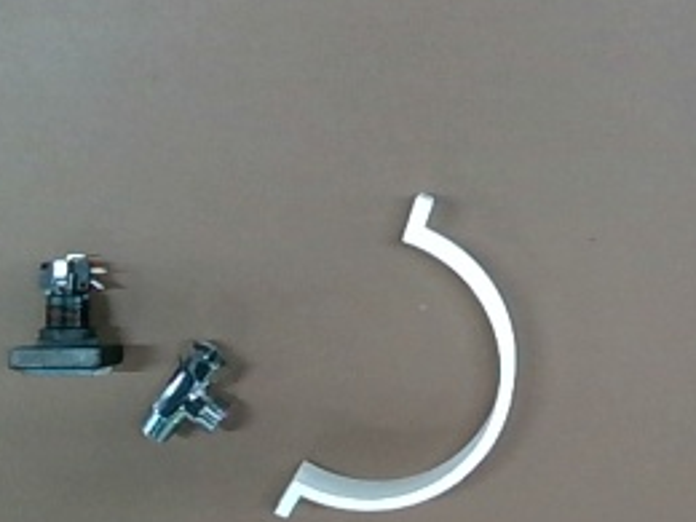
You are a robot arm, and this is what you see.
i need the depth for the surface at (247,480) -> 61.0 centimeters
Give me the range from the camera to the surface at (445,186). -> 56.4 centimeters
Please report the distance between the lens and the surface at (250,12). -> 56.7 centimeters
If you stretched a string from the surface at (247,480) straight to the surface at (250,12), how long would it be? -> 26.2 centimeters
